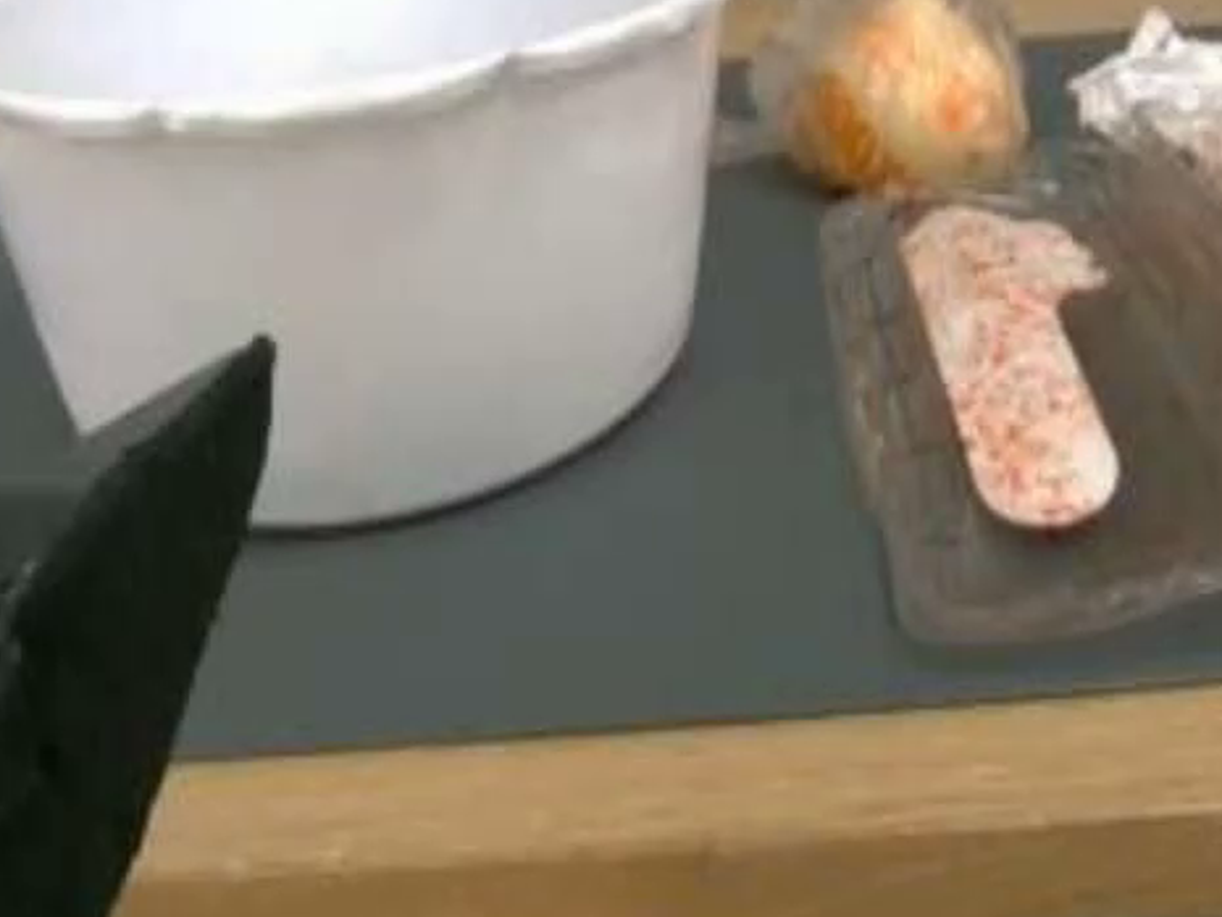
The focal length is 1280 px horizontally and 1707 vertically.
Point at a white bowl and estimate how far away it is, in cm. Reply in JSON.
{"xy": [382, 119], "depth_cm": 26.8}
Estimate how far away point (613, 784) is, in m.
0.255
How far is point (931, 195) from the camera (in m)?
0.428
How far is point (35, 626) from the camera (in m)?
0.082
